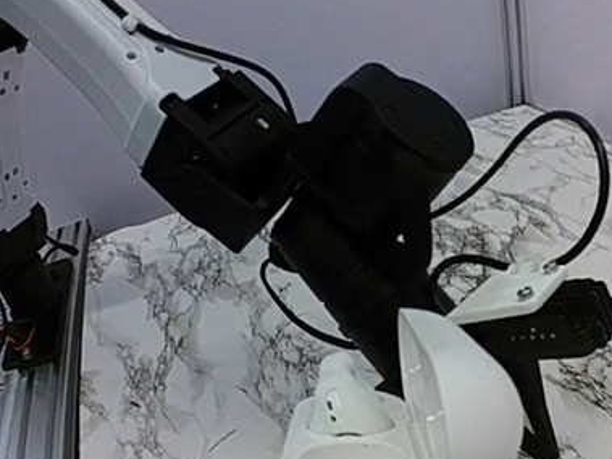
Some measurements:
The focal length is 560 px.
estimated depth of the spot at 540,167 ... 0.660 m
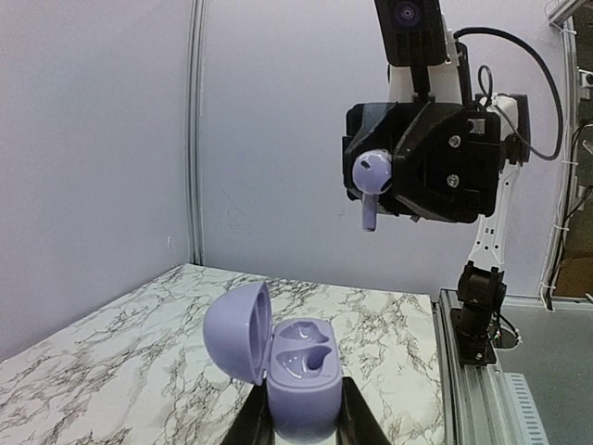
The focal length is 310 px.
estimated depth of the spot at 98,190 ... 0.597 m
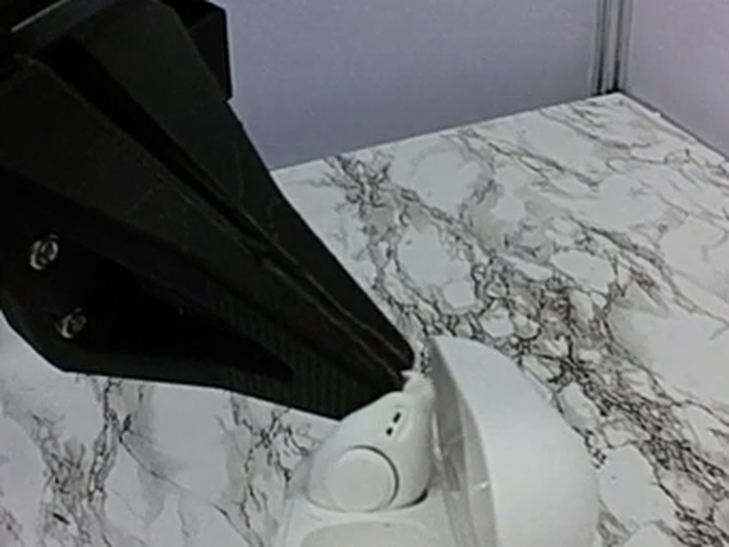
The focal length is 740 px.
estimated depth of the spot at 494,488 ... 0.073 m
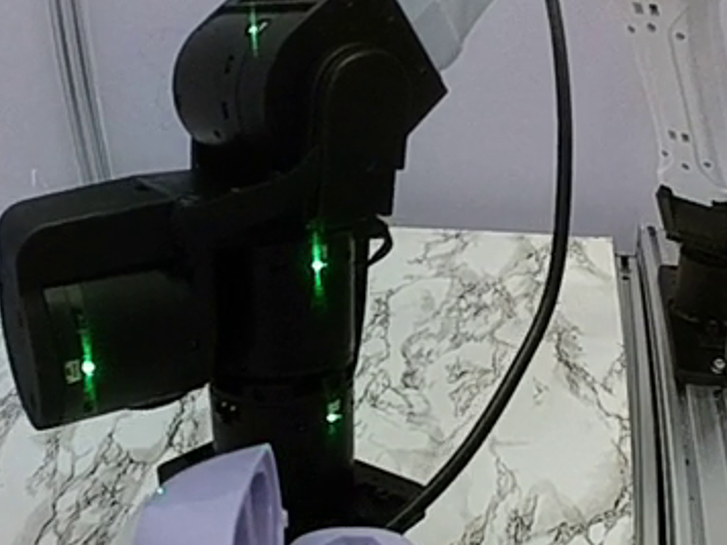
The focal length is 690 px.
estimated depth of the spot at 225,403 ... 0.239 m
